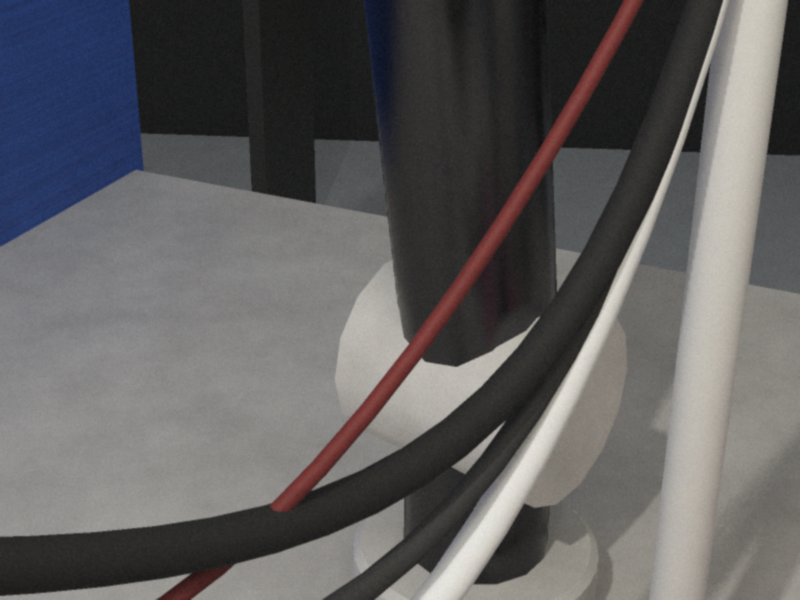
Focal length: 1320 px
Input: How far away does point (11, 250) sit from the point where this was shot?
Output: 41.7 inches
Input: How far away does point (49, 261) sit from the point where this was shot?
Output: 41.0 inches
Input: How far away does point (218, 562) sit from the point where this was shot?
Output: 12.5 inches
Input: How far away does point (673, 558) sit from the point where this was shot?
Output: 19.7 inches
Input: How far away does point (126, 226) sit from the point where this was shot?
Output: 43.4 inches
